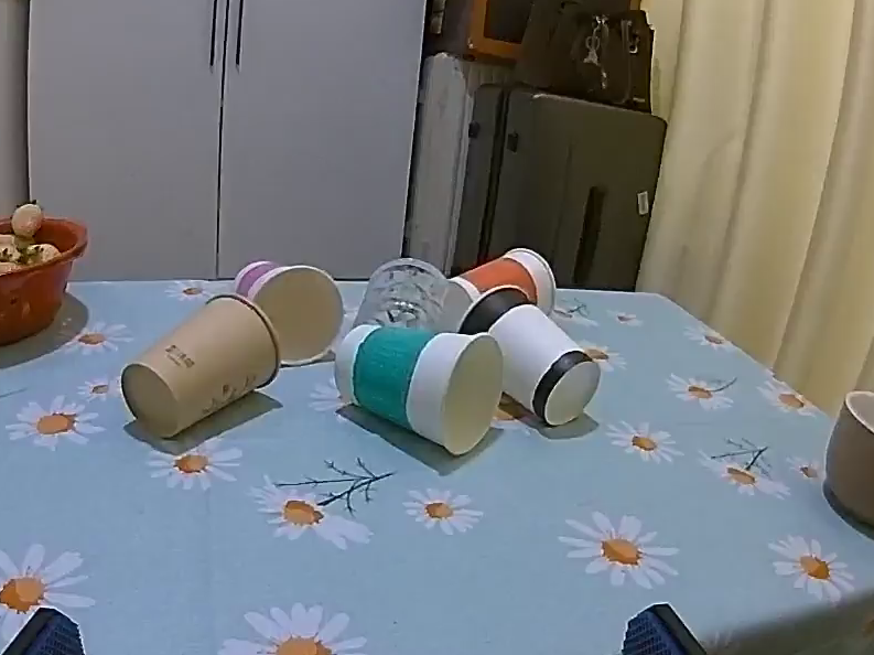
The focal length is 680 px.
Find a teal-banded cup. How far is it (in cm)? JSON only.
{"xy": [423, 382], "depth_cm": 39.6}
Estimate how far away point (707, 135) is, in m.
1.189
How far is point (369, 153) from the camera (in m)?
1.693
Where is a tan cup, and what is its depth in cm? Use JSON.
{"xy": [222, 352], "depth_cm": 41.0}
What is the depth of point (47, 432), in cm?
40.2
